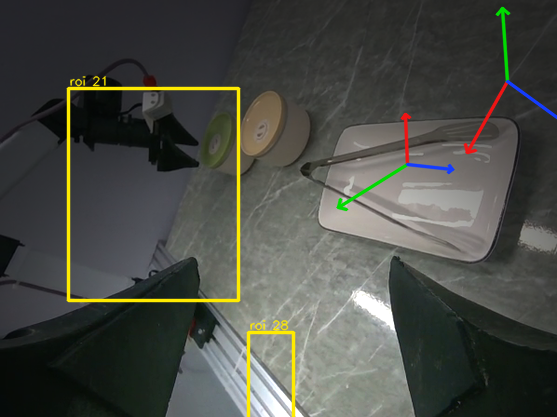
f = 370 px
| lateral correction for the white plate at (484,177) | 18.9 cm to the right |
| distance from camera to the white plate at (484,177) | 37.7 cm |
